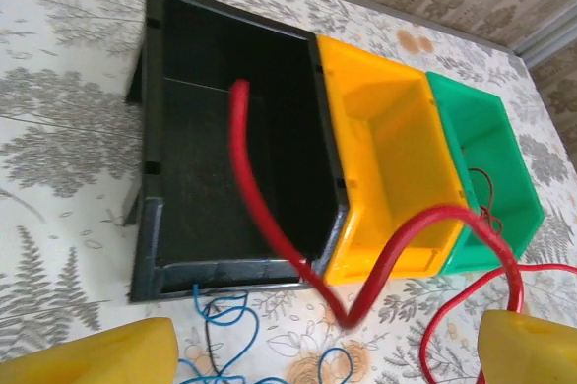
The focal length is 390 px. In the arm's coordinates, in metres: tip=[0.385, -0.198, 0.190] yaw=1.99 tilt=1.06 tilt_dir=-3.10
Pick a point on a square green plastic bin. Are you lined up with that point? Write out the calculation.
Square green plastic bin: pixel (478, 130)
Where the gripper would land if lowered vertically: (166, 371)
Gap right in the picture ≈ 0.280 m
Gap up in the picture ≈ 0.248 m
Picture right, in the arm's axes = (cos(yaw), sin(yaw)) = (cos(1.99), sin(1.99)) = (-0.407, 0.913)
Picture up, in the arm's axes = (-sin(yaw), cos(yaw)) = (-0.913, -0.407)
Move = gap right × picture right + gap up × picture up = 0.280 × (-0.407, 0.913) + 0.248 × (-0.913, -0.407) = (-0.340, 0.155) m
New position = tip + move = (0.385, -0.198) + (-0.340, 0.155) = (0.045, -0.043) m
Length of the move = √((-0.340)² + 0.155²) = 0.374 m
Lined up (within 0.02 m)? 0.374 ≥ 0.02, so no
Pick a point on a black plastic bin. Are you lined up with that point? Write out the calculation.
Black plastic bin: pixel (200, 238)
Where the gripper would land if lowered vertically: (166, 371)
Gap right in the picture ≈ 0.007 m
Gap up in the picture ≈ 0.082 m
Picture right, in the arm's axes = (cos(yaw), sin(yaw)) = (cos(1.99), sin(1.99)) = (-0.407, 0.913)
Picture up, in the arm's axes = (-sin(yaw), cos(yaw)) = (-0.913, -0.407)
Move = gap right × picture right + gap up × picture up = 0.007 × (-0.407, 0.913) + 0.082 × (-0.913, -0.407) = (-0.078, -0.027) m
New position = tip + move = (0.385, -0.198) + (-0.078, -0.027) = (0.307, -0.225) m
Length of the move = √((-0.078)² + (-0.027)²) = 0.083 m
Lined up (within 0.02 m)? 0.083 ≥ 0.02, so no
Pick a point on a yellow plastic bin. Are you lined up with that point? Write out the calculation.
Yellow plastic bin: pixel (397, 162)
Where the gripper would land if lowered vertically: (166, 371)
Gap right in the picture ≈ 0.172 m
Gap up in the picture ≈ 0.183 m
Picture right, in the arm's axes = (cos(yaw), sin(yaw)) = (cos(1.99), sin(1.99)) = (-0.407, 0.913)
Picture up, in the arm's axes = (-sin(yaw), cos(yaw)) = (-0.913, -0.407)
Move = gap right × picture right + gap up × picture up = 0.172 × (-0.407, 0.913) + 0.183 × (-0.913, -0.407) = (-0.237, 0.083) m
New position = tip + move = (0.385, -0.198) + (-0.237, 0.083) = (0.148, -0.115) m
Length of the move = √((-0.237)² + 0.083²) = 0.251 m
Lined up (within 0.02 m)? 0.251 ≥ 0.02, so no
